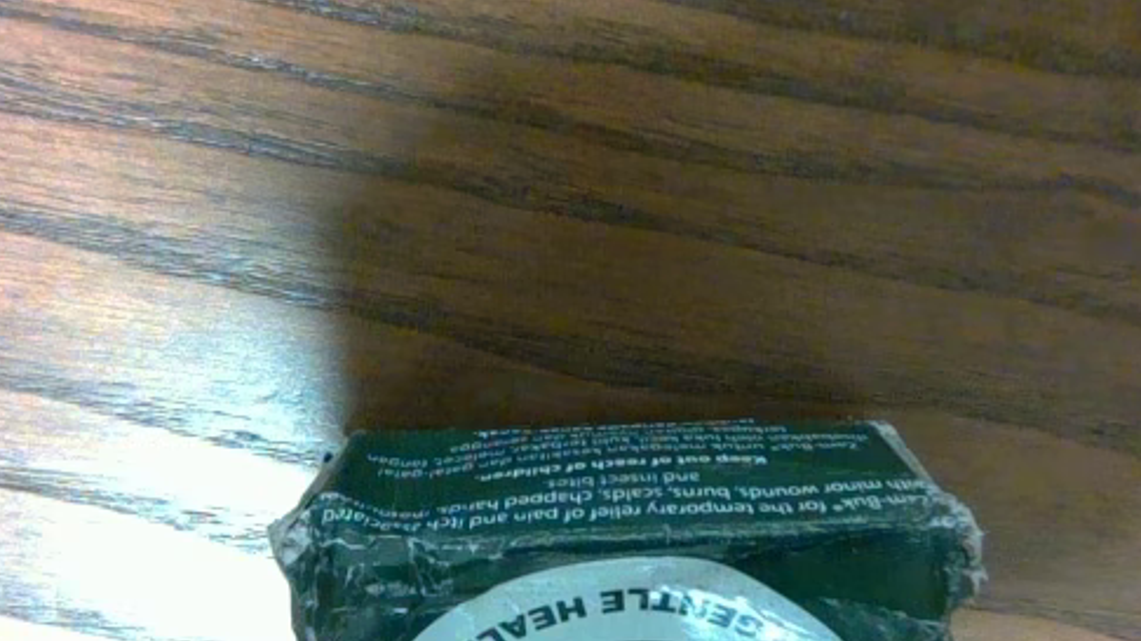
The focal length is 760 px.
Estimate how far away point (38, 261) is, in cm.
7.9
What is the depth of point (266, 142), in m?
0.076
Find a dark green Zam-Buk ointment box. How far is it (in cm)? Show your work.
Location: (623, 609)
Opposite edges: (297, 633), (947, 630)
Size in pixels = √((947 − 297)² + (633 − 630)²) = 650 px
Physical size ≈ 5.9 cm
Depth = focal length × physical size / size in pixels = 760 × 5.9 / 650 = 6.9 cm
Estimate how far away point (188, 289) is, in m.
0.081
